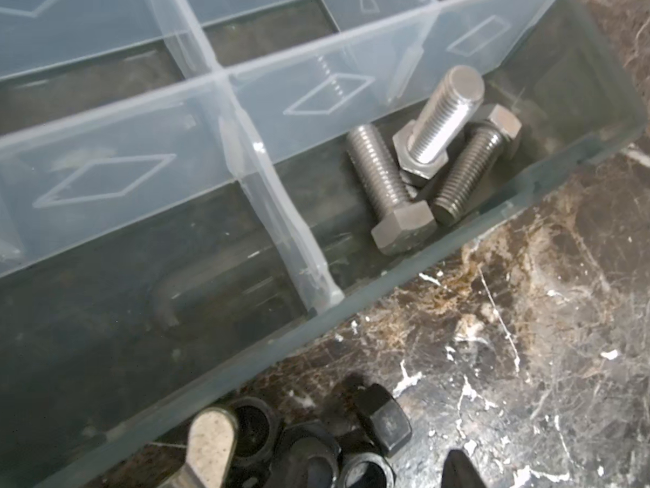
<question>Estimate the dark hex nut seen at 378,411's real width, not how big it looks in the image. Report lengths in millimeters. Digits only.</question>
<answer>14</answer>
